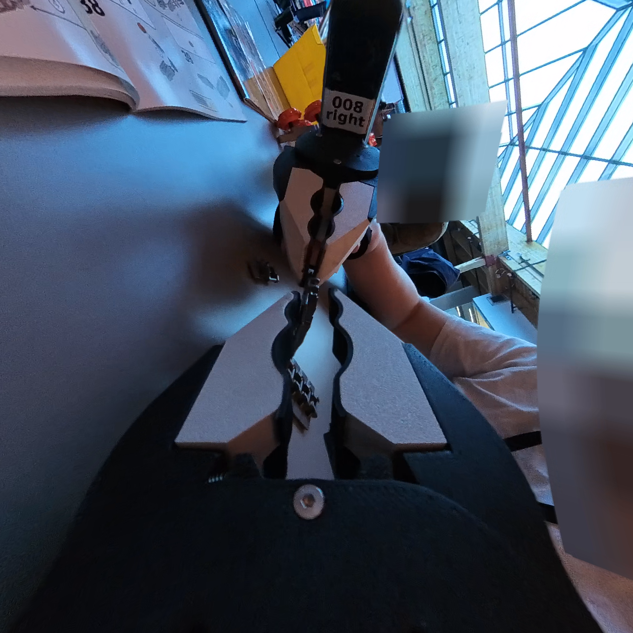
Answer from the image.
What's the camera depth reading for the surface at <33, 584>? Answer in a sentence.
It's about 0.06 m away.
Judging from the image, how far is the surface at <372, 51> from the surface at <520, 348>? Tell me briefly.
~0.41 m
Where along the depth axis is the surface at <520, 348>, counting from the camera? Tell me briefly.
Estimated at 0.40 m.
whether the surface at <426, 14> is farther from the viewer than the surface at <372, 51>
True or false?
true
closest to cam between the surface at <3, 582> and the surface at <180, 59>? Answer in a sentence.
The surface at <3, 582> is nearer the lens.
How far from the surface at <263, 232> is the surface at <33, 584>? Tell me briefly.
Roughly 0.22 m.
Roughly how far is the surface at <426, 14> from the surface at <180, 59> in the actual scene? Answer in a sentence.
It comes to 7.54 m.
